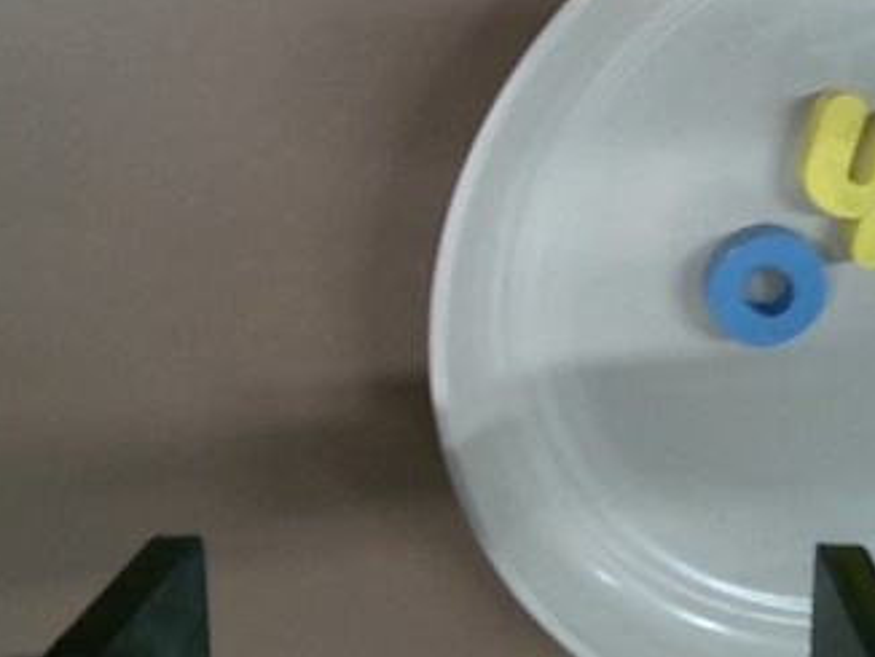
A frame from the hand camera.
Query: Please estimate how far the beige plate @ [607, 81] lies ahead of the gripper tips along its pointing axis. Use a full sentence.
Result: Counting only the direction the gripper points, the beige plate is ahead of the jaw tips by 4.7 centimetres.
Query: Determine the vertical component, in the gripper camera image, of the beige plate's offset from the gripper's pointing line. Use a full sentence.
Result: In the eye-in-hand camera, the up/down gap between the gripper's aim and the beige plate is 7.6 centimetres up.
Query: How far to the side of the end effector does the beige plate lie? Use a full sentence.
Result: The side-to-side move that centers the gripper on the beige plate is 1.5 centimetres right.
